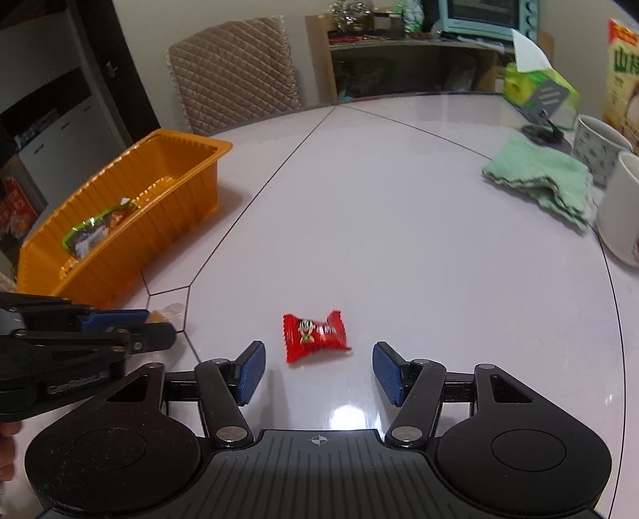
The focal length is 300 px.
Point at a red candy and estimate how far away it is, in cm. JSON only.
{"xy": [304, 335], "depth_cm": 17.9}
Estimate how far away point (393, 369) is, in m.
0.108
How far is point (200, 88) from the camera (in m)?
0.846
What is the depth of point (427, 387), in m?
0.078
